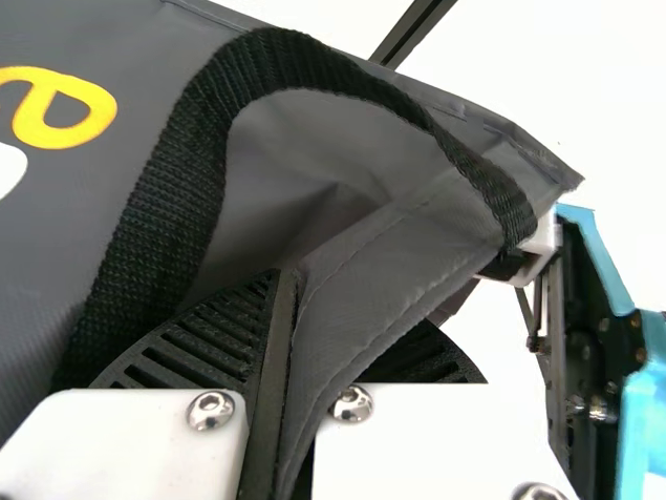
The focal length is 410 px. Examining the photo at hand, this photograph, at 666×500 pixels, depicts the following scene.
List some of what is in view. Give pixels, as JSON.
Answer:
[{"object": "black handle", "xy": [154, 209]}]

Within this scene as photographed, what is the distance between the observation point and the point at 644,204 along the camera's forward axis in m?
0.640

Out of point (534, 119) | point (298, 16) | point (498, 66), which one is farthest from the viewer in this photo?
point (534, 119)

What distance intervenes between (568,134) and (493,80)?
28.7 cm

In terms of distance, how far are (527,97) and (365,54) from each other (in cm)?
28.0

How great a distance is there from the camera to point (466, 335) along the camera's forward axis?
0.437 metres

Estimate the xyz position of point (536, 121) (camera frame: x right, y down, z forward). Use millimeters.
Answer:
(316, -200, 629)

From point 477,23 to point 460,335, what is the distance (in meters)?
0.318

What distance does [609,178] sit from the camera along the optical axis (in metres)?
0.682

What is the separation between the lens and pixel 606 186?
687 millimetres

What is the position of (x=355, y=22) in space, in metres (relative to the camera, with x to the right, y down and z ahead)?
(0.020, -0.207, 0.367)

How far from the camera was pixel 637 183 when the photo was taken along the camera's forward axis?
2.127ft

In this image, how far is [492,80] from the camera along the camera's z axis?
0.501 metres

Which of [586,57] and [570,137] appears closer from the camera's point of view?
[586,57]

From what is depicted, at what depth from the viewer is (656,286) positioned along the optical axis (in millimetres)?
631

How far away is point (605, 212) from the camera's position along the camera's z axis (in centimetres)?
67.6

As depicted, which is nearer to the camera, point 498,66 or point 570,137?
point 498,66

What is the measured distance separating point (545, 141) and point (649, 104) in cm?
16.4
